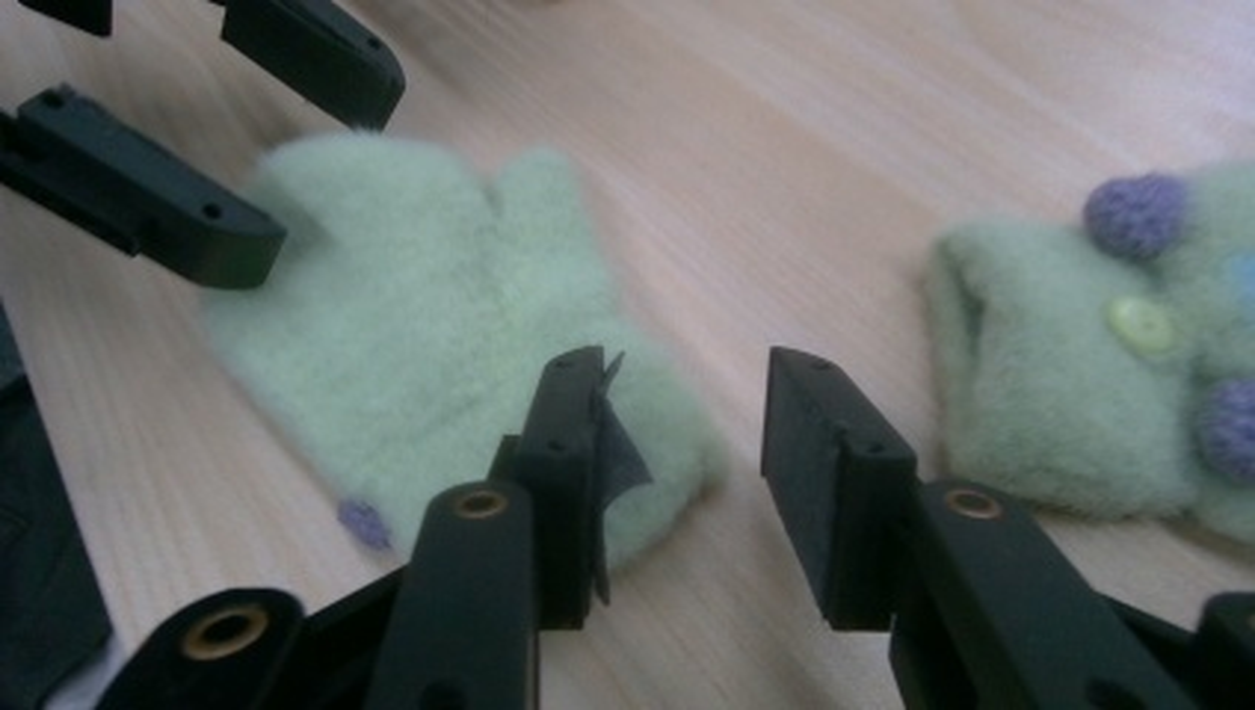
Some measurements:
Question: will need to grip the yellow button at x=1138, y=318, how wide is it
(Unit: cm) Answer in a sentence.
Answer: The true width of the yellow button at x=1138, y=318 is 1.1 centimetres.

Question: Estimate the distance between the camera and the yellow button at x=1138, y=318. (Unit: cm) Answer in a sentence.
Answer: In this image, the depth of the yellow button at x=1138, y=318 is roughly 11.1 centimetres.

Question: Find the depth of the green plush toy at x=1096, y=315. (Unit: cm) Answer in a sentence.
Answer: Seen from the camera, the green plush toy at x=1096, y=315 lies at a depth of 11.1 centimetres.

